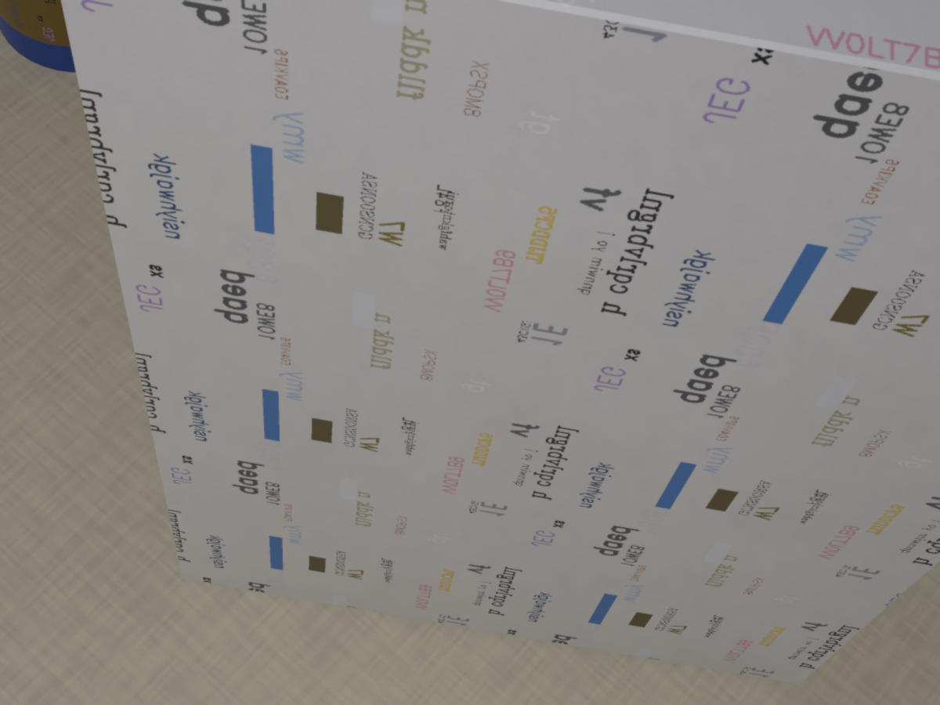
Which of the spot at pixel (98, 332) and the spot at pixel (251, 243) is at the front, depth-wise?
Out of the spot at pixel (98, 332) and the spot at pixel (251, 243), closest to the camera is the spot at pixel (251, 243).
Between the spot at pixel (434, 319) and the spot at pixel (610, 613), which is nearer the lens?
When the spot at pixel (610, 613) and the spot at pixel (434, 319) are compared by distance to the camera, the closer is the spot at pixel (434, 319).
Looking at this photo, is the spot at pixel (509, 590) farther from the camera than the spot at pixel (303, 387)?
Yes.
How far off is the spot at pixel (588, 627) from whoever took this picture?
The spot at pixel (588, 627) is at a depth of 45.3 cm.
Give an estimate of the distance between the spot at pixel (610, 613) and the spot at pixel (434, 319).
The segment joining the spot at pixel (610, 613) and the spot at pixel (434, 319) has a length of 17.0 cm.
